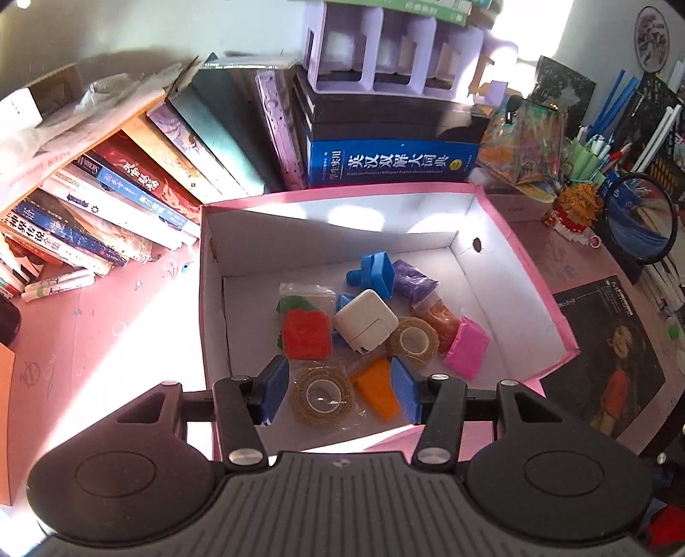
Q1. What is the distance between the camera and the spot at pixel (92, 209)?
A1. 26.6 centimetres from the camera.

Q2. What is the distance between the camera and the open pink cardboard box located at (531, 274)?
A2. 26.2 centimetres from the camera.

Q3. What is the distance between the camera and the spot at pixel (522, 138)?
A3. 36.3 centimetres from the camera.

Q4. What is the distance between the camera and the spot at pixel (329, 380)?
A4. 26.1 centimetres from the camera.

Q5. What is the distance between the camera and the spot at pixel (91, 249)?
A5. 29.4 centimetres from the camera.

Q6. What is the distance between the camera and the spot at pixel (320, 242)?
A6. 33.1 centimetres from the camera.

